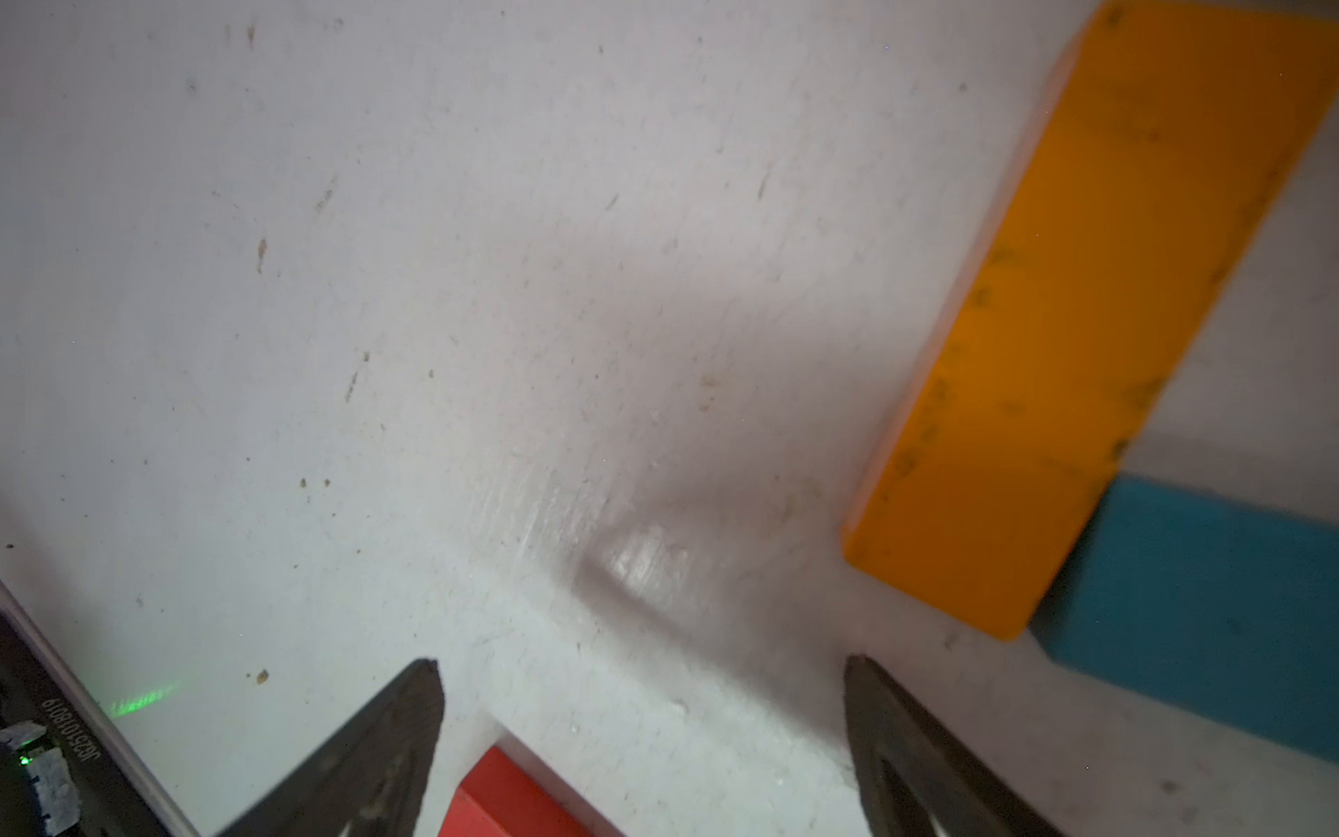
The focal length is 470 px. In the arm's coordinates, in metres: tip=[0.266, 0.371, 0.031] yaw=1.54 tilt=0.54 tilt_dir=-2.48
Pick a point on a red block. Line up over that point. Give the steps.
Red block: pixel (499, 806)
Spot straight below the gripper: (685, 639)
Gap right in the picture ≈ -0.049 m
Gap up in the picture ≈ -0.048 m
Picture right, in the arm's axes = (cos(yaw), sin(yaw)) = (cos(1.54), sin(1.54)) = (0.031, 1.000)
Picture up, in the arm's axes = (-sin(yaw), cos(yaw)) = (-1.000, 0.031)
Move = gap right × picture right + gap up × picture up = -0.049 × (0.031, 1.000) + (-0.048) × (-1.000, 0.031) = (0.046, -0.050) m
Target = tip + move = (0.266, 0.371) + (0.046, -0.050) = (0.312, 0.321) m
Distance to move = √(0.046² + (-0.050)²) = 0.068 m
Already lined up (within 0.02 m)? 0.068 ≥ 0.02, so no
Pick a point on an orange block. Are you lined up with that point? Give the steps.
Orange block: pixel (1188, 100)
Spot straight below the gripper: (685, 639)
Gap right in the picture ≈ 0.077 m
Gap up in the picture ≈ 0.093 m
Picture right, in the arm's axes = (cos(yaw), sin(yaw)) = (cos(1.54), sin(1.54)) = (0.031, 1.000)
Picture up, in the arm's axes = (-sin(yaw), cos(yaw)) = (-1.000, 0.031)
Move = gap right × picture right + gap up × picture up = 0.077 × (0.031, 1.000) + 0.093 × (-1.000, 0.031) = (-0.091, 0.080) m
Target = tip + move = (0.266, 0.371) + (-0.091, 0.080) = (0.175, 0.451) m
Distance to move = √((-0.091)² + 0.080²) = 0.121 m
Lined up (within 0.02 m)? 0.121 ≥ 0.02, so no
